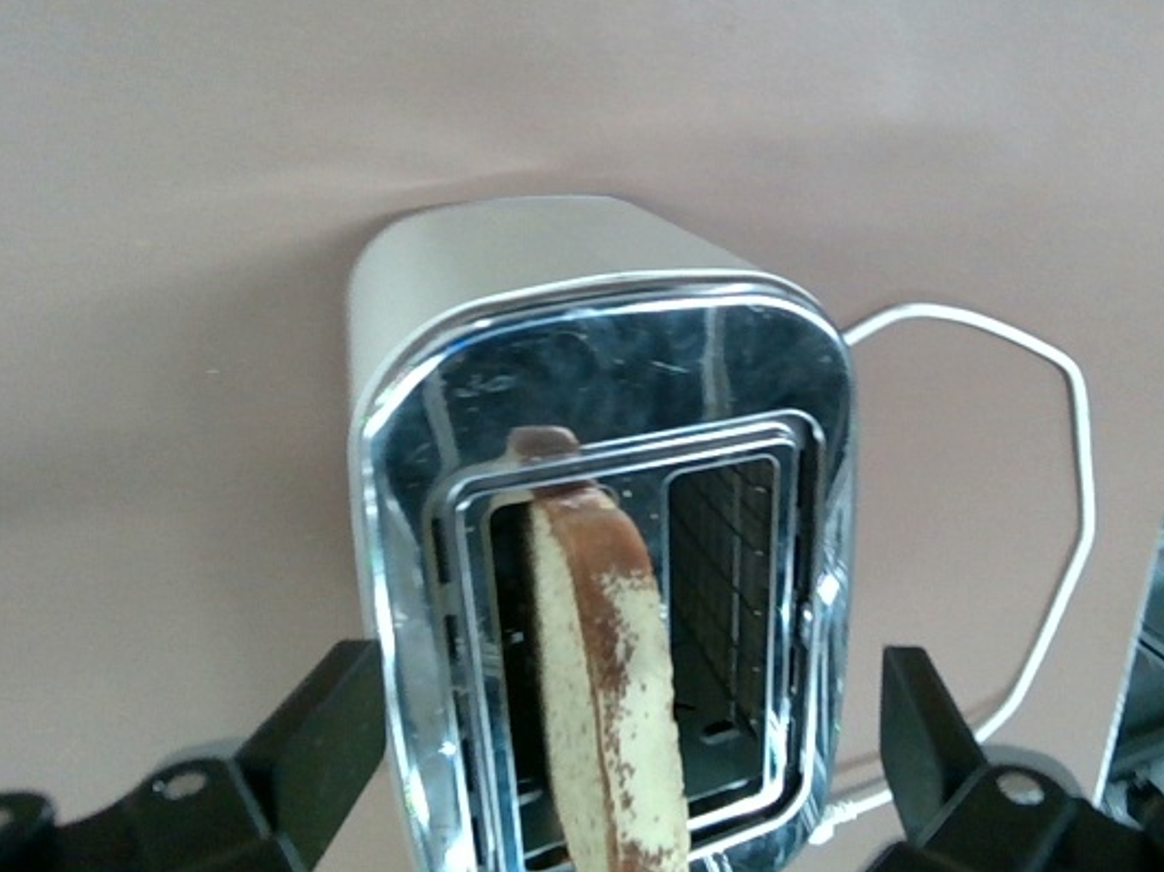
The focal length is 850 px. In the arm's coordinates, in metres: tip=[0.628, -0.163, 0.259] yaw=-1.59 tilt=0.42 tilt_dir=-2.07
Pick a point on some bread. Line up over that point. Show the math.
Bread: pixel (602, 681)
Where the gripper would land: (595, 579)
Gap right in the picture ≈ -0.004 m
Gap up in the picture ≈ -0.016 m
Picture right, in the arm's axes = (cos(yaw), sin(yaw)) = (cos(-1.59), sin(-1.59)) = (-0.019, -1.000)
Picture up, in the arm's axes = (-sin(yaw), cos(yaw)) = (1.000, -0.019)
Move = gap right × picture right + gap up × picture up = -0.004 × (-0.019, -1.000) + (-0.016) × (1.000, -0.019) = (-0.016, 0.004) m
Target = tip + move = (0.628, -0.163) + (-0.016, 0.004) = (0.612, -0.159) m
Distance to move = √((-0.016)² + 0.004²) = 0.016 m
Lined up before the move (within 0.02 m)? 0.016 < 0.02, so yes
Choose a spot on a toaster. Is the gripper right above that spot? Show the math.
Toaster: pixel (463, 299)
Where the gripper would land: (595, 579)
Gap right in the picture ≈ -0.017 m
Gap up in the picture ≈ 0.055 m
Picture right, in the arm's axes = (cos(yaw), sin(yaw)) = (cos(-1.59), sin(-1.59)) = (-0.019, -1.000)
Picture up, in the arm's axes = (-sin(yaw), cos(yaw)) = (1.000, -0.019)
Move = gap right × picture right + gap up × picture up = -0.017 × (-0.019, -1.000) + 0.055 × (1.000, -0.019) = (0.055, 0.016) m
Target = tip + move = (0.628, -0.163) + (0.055, 0.016) = (0.683, -0.147) m
Distance to move = √(0.055² + 0.016²) = 0.057 m
Lined up (within 0.02 m)? 0.057 ≥ 0.02, so no
